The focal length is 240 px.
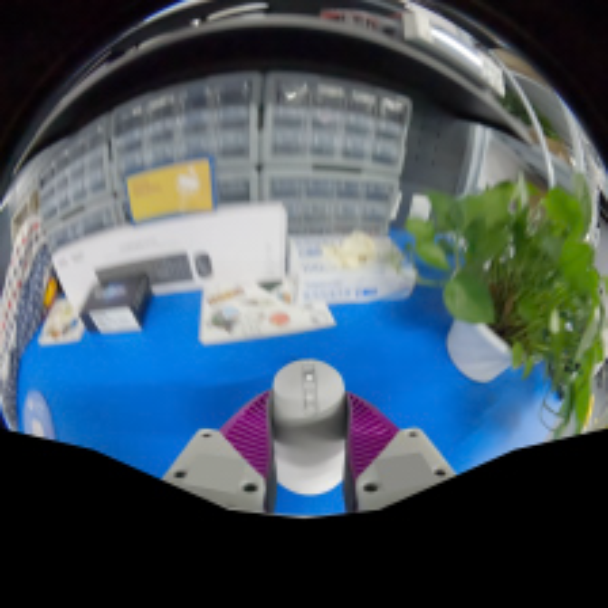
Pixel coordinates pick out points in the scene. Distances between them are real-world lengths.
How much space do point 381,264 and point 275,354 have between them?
0.228 meters

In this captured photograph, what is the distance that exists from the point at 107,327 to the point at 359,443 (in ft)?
1.399

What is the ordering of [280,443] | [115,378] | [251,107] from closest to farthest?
[280,443], [115,378], [251,107]

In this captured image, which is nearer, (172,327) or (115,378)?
(115,378)

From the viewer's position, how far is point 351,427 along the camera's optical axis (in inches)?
4.19

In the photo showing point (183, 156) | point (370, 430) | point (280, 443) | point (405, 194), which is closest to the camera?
point (370, 430)

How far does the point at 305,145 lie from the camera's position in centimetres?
34.3

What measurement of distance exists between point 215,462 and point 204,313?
323 millimetres

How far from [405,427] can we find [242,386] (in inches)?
8.28

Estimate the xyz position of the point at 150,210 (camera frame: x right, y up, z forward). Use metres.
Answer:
(-0.240, 0.145, 0.291)

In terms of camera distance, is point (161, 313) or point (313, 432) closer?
point (313, 432)

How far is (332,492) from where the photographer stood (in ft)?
0.609

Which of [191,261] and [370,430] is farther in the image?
[191,261]

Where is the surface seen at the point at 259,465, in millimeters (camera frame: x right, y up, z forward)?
(-18, -64, 76)

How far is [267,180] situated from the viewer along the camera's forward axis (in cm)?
37.3

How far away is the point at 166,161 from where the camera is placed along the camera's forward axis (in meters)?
0.300

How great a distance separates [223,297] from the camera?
39.7cm

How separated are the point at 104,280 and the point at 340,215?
1.628ft

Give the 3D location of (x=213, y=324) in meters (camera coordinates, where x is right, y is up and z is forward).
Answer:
(-0.142, -0.033, 0.350)

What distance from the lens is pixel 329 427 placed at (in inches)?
4.81

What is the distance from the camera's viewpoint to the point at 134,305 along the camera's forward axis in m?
0.309

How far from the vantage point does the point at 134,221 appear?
0.291 meters

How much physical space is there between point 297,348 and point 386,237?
319mm
